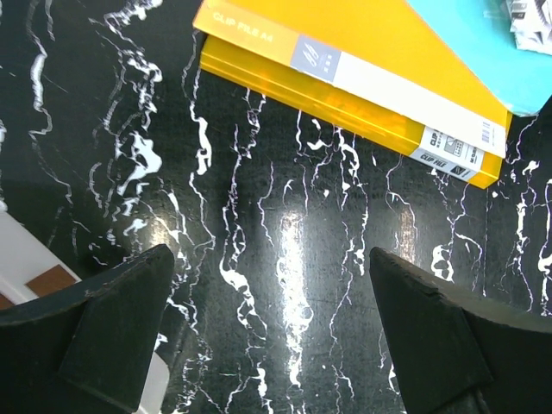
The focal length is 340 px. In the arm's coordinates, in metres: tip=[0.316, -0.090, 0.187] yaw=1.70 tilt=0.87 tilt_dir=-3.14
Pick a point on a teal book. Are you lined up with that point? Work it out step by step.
Teal book: at (483, 44)
Spot straight below the gripper: (247, 229)
Gap right in the picture ~ 0.237 m
Gap up in the picture ~ 0.191 m
Picture right, in the arm's axes = (cos(yaw), sin(yaw)) = (cos(1.70), sin(1.70)) = (-0.129, 0.992)
Picture up, in the arm's axes = (-sin(yaw), cos(yaw)) = (-0.992, -0.129)
Move = gap right * picture right + gap up * picture up = 0.237 * (-0.129, 0.992) + 0.191 * (-0.992, -0.129) = (-0.220, 0.210) m
New position = tip + move = (0.316, -0.090) + (-0.220, 0.210) = (0.096, 0.120) m
Distance to move = sqrt((-0.220)**2 + 0.210**2) = 0.304 m
Lined up (within 0.02 m)? 0.304 >= 0.02, so no
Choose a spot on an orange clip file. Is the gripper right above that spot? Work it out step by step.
Orange clip file: at (361, 78)
Spot straight below the gripper: (247, 229)
Gap right in the picture ~ 0.099 m
Gap up in the picture ~ 0.139 m
Picture right, in the arm's axes = (cos(yaw), sin(yaw)) = (cos(1.70), sin(1.70)) = (-0.129, 0.992)
Picture up, in the arm's axes = (-sin(yaw), cos(yaw)) = (-0.992, -0.129)
Move = gap right * picture right + gap up * picture up = 0.099 * (-0.129, 0.992) + 0.139 * (-0.992, -0.129) = (-0.151, 0.080) m
New position = tip + move = (0.316, -0.090) + (-0.151, 0.080) = (0.165, -0.010) m
Distance to move = sqrt((-0.151)**2 + 0.080**2) = 0.171 m
Lined up (within 0.02 m)? 0.171 >= 0.02, so no
